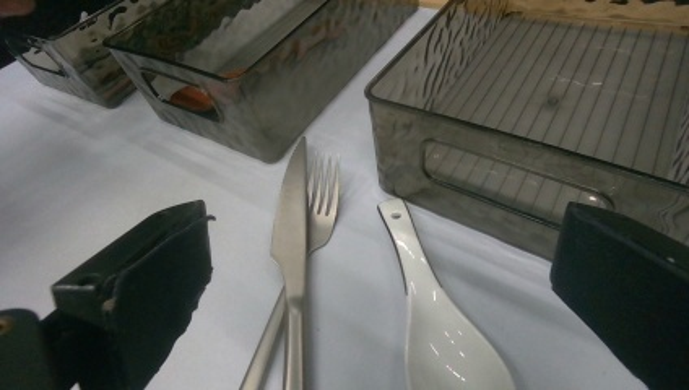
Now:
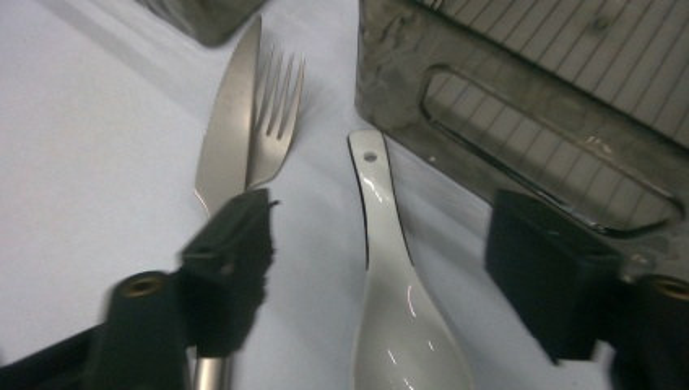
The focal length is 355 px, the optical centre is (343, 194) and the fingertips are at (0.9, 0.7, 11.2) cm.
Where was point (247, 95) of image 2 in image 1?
[301, 188]
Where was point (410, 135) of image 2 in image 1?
[423, 196]
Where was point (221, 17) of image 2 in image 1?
[277, 142]
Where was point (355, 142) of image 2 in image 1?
[383, 208]
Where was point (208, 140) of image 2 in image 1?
[276, 223]
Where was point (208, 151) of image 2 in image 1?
[277, 230]
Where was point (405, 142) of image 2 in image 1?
[421, 202]
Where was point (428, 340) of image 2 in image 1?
[463, 338]
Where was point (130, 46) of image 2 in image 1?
[215, 171]
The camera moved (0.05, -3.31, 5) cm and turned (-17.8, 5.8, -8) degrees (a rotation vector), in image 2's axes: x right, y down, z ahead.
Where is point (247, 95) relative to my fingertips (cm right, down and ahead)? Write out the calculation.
Match in image 1: (301, 188)
Lens distortion: small
With the camera's turn undone = (301, 188) rotated by (17.8, -5.8, 8) degrees = (270, 63)
Disparity in y = 63 − 95 = -32 px
Pixels from centre = 63 − 194 = -131 px
Depth = (focal length × move down − pixels from centre × move ahead) ÷ disparity = (355 × (-3.31) − (-131) × 5) ÷ (-32) = (-1175.05 − (-655)) ÷ (-32) = -520.05 ÷ (-32) = 16.3 cm
Right of the camera = (x − centre x) × depth ÷ focal length = (247 − 343) × 16.3 ÷ 355 = -4.4 cm
Down from the camera = (y − centre y) × depth ÷ focal length = (95 − 194) × 16.3 ÷ 355 = -4.5 cm
Offset = (right, down, depth) − fingertips = (-4.4, -4.5, 16.3) − (0.9, 0.7, 11.2) = (-5.3, -5.2, 5.1) cm
Between the fingers? no
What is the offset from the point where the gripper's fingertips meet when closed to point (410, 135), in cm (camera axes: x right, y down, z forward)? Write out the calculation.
Match in image 1: (423, 196)
Lens distortion: small
With the camera's turn undone = (423, 196) rotated by (17.8, -5.8, 8) degrees = (395, 93)
Disparity in y = 93 − 135 = -42 px
Pixels from centre = 93 − 194 = -101 px
Depth = (focal length × move down − pixels from centre × move ahead) ÷ disparity = (355 × (-3.31) − (-101) × 5) ÷ (-42) = (-1175.05 − (-505)) ÷ (-42) = -670.05 ÷ (-42) = 16.0 cm
Right of the camera = (x − centre x) × depth ÷ focal length = (410 − 343) × 16.0 ÷ 355 = 3.0 cm
Down from the camera = (y − centre y) × depth ÷ focal length = (135 − 194) × 16.0 ÷ 355 = -2.7 cm
Offset = (right, down, depth) − fingertips = (3.0, -2.7, 16.0) − (0.9, 0.7, 11.2) = (2.1, -3.4, 4.8) cm
Between the fingers? no
